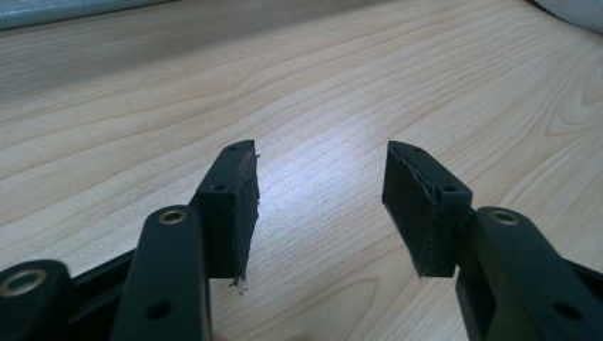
[request] Tell me: the spot at (181, 191) or the spot at (572, 131), which is nearer the camera? Tell me briefly.
[reply] Should be the spot at (181, 191).
[request] Note to self: check how much farther the spot at (114, 50) is from the camera than the spot at (295, 243). A rough figure will do. Tell me briefly.
[reply] 3 cm.
[request] Is it more than 9 cm from the camera to the spot at (115, 91)?
[reply] yes
[request] Does the gap between the lens and the spot at (315, 235) exceed 7 cm?
[reply] yes
[request] What's the as-the-crow-flies distance from the spot at (115, 91) to the spot at (572, 131)? A rough figure will do. Answer in a sentence.
[reply] It's about 30 cm.
[request] What's the distance from my viewpoint to the spot at (73, 182)? A rough figure will do. Tell me briefly.
[reply] Roughly 13 cm from the viewpoint.
